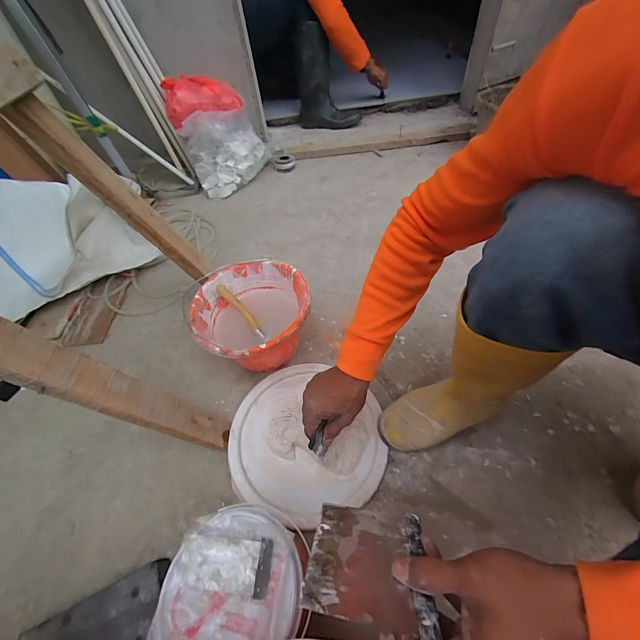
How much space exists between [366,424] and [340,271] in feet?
1.50

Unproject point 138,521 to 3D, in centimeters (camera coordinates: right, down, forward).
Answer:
(-31.5, 34.9, 51.7)

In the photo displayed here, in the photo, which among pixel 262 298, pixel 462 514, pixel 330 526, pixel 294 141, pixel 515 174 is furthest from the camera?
pixel 294 141

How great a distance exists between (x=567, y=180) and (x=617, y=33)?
0.07 metres

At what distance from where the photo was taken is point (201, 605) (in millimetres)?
324

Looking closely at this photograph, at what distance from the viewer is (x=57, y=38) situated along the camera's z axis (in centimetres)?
85.9

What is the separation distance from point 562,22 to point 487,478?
60.86 inches

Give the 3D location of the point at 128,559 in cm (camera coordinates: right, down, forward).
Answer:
(-31.1, 38.9, 48.4)

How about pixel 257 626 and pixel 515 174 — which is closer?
pixel 515 174

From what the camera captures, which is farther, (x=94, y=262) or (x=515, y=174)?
(x=94, y=262)

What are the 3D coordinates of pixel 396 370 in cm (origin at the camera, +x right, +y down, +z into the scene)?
(16.9, 11.3, 66.0)

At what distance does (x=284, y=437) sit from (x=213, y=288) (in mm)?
348

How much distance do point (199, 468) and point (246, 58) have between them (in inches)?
54.28

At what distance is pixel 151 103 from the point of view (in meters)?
1.03

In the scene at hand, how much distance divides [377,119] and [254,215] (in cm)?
82.8

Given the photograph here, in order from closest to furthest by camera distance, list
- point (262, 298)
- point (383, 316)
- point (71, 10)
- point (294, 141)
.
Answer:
point (383, 316)
point (262, 298)
point (71, 10)
point (294, 141)

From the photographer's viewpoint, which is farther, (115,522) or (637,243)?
(115,522)

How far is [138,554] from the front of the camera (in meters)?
0.49

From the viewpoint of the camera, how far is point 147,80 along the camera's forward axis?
3.241 feet

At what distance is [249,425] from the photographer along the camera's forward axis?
0.58 meters

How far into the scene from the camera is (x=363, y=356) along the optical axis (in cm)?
43.2

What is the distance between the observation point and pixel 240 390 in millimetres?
652

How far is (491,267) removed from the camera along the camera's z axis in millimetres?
257
